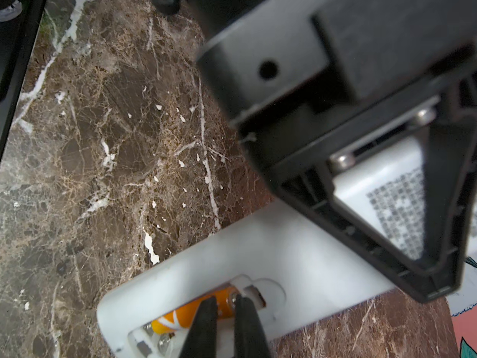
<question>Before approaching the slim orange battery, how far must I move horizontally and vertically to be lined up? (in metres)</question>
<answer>left: 0.018 m; down: 0.015 m</answer>
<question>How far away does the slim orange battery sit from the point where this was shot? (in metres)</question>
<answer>0.108 m</answer>
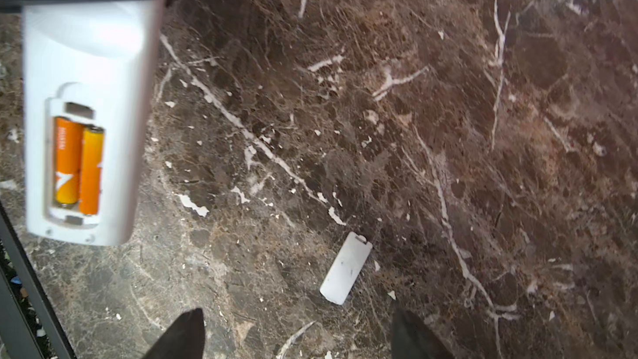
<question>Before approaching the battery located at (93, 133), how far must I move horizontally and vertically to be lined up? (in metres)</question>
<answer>left: 0.092 m; up: 0.037 m</answer>
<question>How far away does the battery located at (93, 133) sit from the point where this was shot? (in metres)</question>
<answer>0.136 m</answer>
